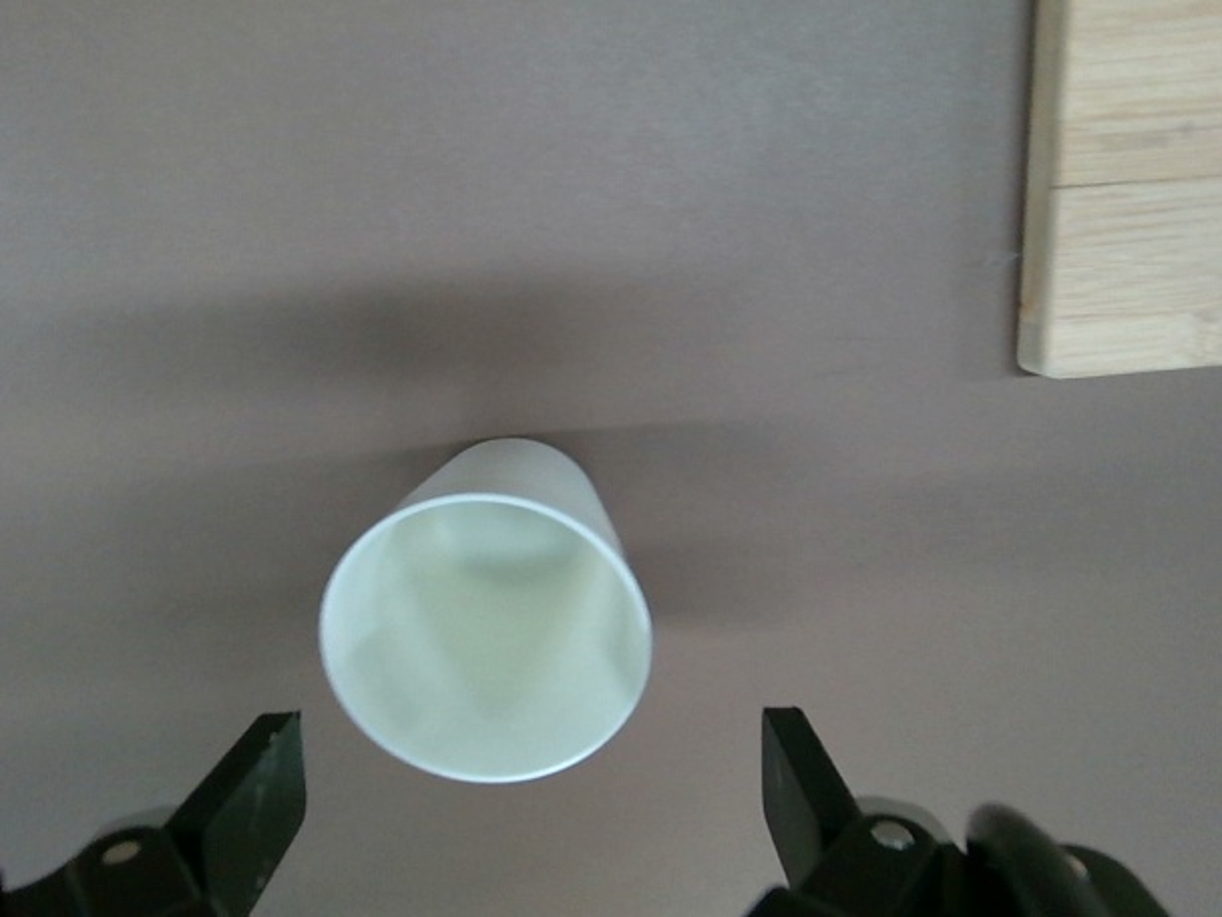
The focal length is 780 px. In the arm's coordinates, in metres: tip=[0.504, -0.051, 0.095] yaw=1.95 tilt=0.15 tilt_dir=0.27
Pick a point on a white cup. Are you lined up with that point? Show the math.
White cup: at (487, 620)
Going straight down, the gripper lands at: (551, 544)
Gap right in the picture ≈ -0.019 m
Gap up in the picture ≈ -0.016 m
Picture right, in the arm's axes = (cos(yaw), sin(yaw)) = (cos(1.95), sin(1.95)) = (-0.370, 0.929)
Picture up, in the arm's axes = (-sin(yaw), cos(yaw)) = (-0.929, -0.370)
Move = gap right × picture right + gap up × picture up = -0.019 × (-0.370, 0.929) + (-0.016) × (-0.929, -0.370) = (0.022, -0.012) m
Target = tip + move = (0.504, -0.051) + (0.022, -0.012) = (0.526, -0.063) m
Distance to move = √(0.022² + (-0.012)²) = 0.025 m
Lined up (within 0.02 m)? 0.025 ≥ 0.02, so no
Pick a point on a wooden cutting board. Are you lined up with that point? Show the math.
Wooden cutting board: at (1122, 282)
Going straight down, the gripper lands at: (551, 544)
Gap right in the picture ≈ 0.167 m
Gap up in the picture ≈ 0.083 m
Picture right, in the arm's axes = (cos(yaw), sin(yaw)) = (cos(1.95), sin(1.95)) = (-0.370, 0.929)
Picture up, in the arm's axes = (-sin(yaw), cos(yaw)) = (-0.929, -0.370)
Move = gap right × picture right + gap up × picture up = 0.167 × (-0.370, 0.929) + 0.083 × (-0.929, -0.370) = (-0.139, 0.124) m
Target = tip + move = (0.504, -0.051) + (-0.139, 0.124) = (0.365, 0.073) m
Distance to move = √((-0.139)² + 0.124²) = 0.186 m
Lined up (within 0.02 m)? 0.186 ≥ 0.02, so no
